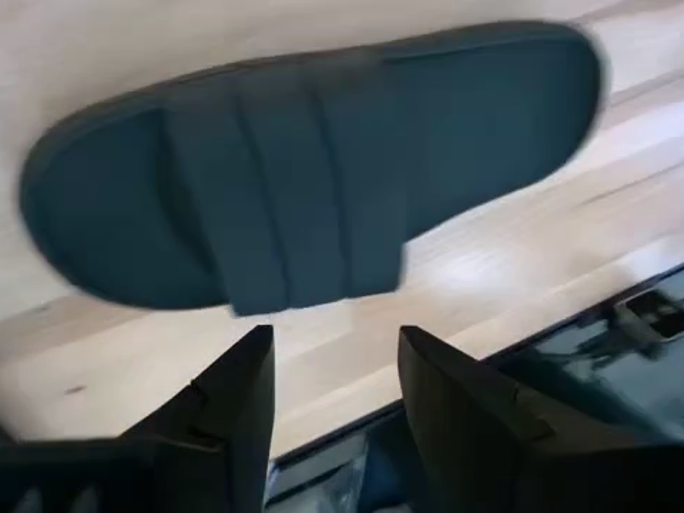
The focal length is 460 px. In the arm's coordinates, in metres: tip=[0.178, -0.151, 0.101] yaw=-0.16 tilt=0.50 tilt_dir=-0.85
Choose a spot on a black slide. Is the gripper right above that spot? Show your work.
Black slide: at (307, 180)
Going straight down, the gripper lands at: (248, 205)
Error right in the picture ≈ 0.021 m
Error up in the picture ≈ 0.007 m
Picture right, in the arm's axes = (cos(yaw), sin(yaw)) = (cos(-0.16), sin(-0.16)) = (0.987, -0.159)
Picture up, in the arm's axes = (-sin(yaw), cos(yaw)) = (0.159, 0.987)
Move = error right × picture right + error up × picture up = 0.021 × (0.987, -0.159) + 0.007 × (0.159, 0.987) = (0.022, 0.004) m
Target = tip + move = (0.178, -0.151) + (0.022, 0.004) = (0.200, -0.147) m
Distance to move = √(0.022² + 0.004²) = 0.022 m
Lined up (within 0.02 m)? 0.022 ≥ 0.02, so no
